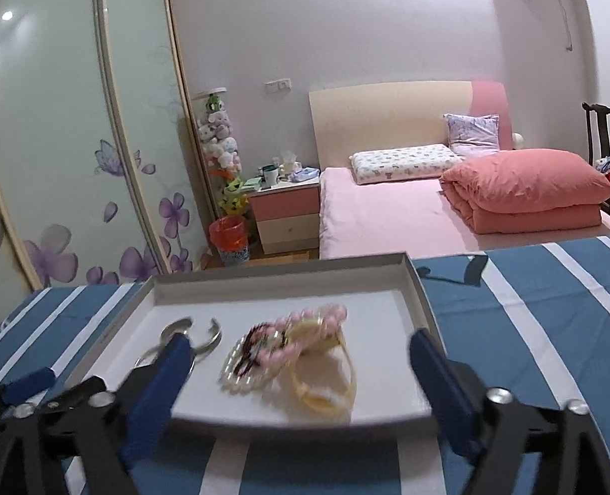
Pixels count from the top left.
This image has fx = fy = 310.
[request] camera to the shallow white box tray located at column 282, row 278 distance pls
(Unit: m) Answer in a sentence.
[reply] In camera coordinates, the shallow white box tray located at column 282, row 278 has a depth of 0.357 m.
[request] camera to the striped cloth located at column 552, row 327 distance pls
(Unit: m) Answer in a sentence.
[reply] In camera coordinates, the striped cloth located at column 552, row 327 has a depth of 0.219 m.
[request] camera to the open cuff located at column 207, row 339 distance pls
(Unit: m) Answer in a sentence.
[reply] In camera coordinates, the open cuff located at column 207, row 339 has a depth of 0.301 m.
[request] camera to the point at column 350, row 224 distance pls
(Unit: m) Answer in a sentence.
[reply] In camera coordinates, the point at column 350, row 224 has a depth of 1.265 m.
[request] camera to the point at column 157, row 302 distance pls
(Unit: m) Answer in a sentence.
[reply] In camera coordinates, the point at column 157, row 302 has a depth of 0.376 m.
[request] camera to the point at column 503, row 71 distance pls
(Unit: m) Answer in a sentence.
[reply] In camera coordinates, the point at column 503, row 71 has a depth of 1.710 m.
